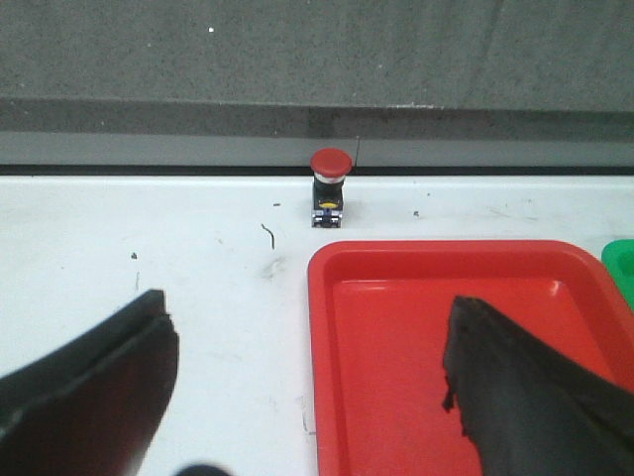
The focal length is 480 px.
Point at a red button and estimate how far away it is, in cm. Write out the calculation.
Location: (331, 163)
Endpoints: (311, 162), (352, 162)
Size in the image = 352 - 311 = 41 px
Actual size ≈ 3.8 cm
Distance from the camera = focal length × actual size / size in the image = 480 × 3.8 / 41 = 44.5 cm
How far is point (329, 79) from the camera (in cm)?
50.8
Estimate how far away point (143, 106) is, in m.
0.47
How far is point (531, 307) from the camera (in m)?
0.43
